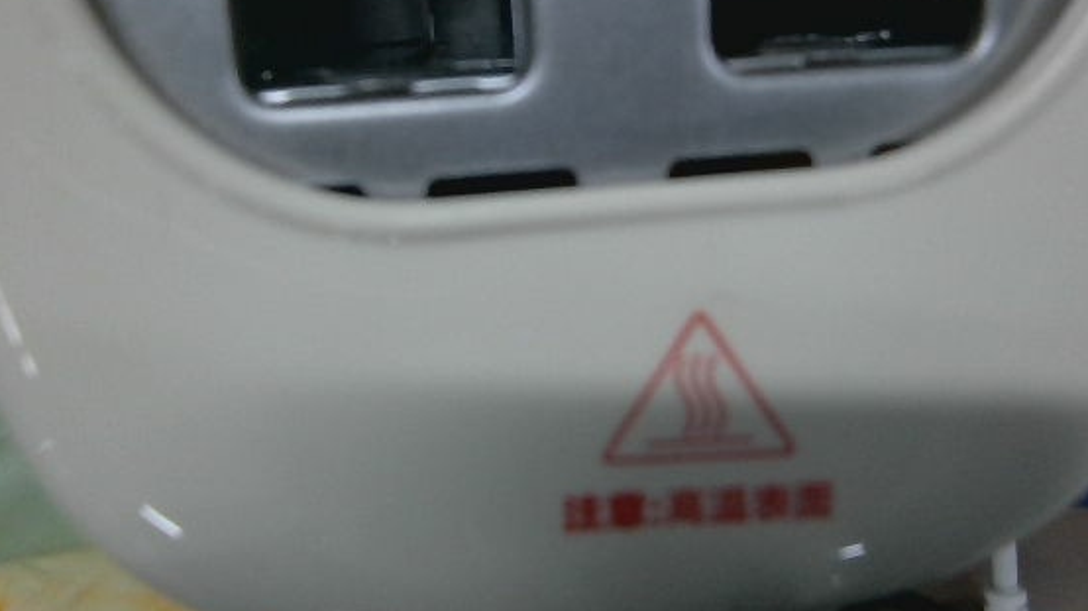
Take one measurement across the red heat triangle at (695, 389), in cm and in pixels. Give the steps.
True size ≈ 1.4 cm
Opposite edges: (691, 317), (699, 462)
Size in pixels = √((699 - 691)² + (462 - 317)²) = 145 px
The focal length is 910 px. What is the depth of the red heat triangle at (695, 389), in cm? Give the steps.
Distance from the camera = focal length × true size / size in pixels = 910 × 1.4 / 145 = 8.8 cm
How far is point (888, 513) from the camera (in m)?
0.087
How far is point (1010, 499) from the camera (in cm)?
8.9
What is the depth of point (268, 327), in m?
0.079
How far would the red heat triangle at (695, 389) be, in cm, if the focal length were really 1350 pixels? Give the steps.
Distance from the camera = focal length × true size / size in pixels = 1350 × 1.4 / 145 = 13.0 cm
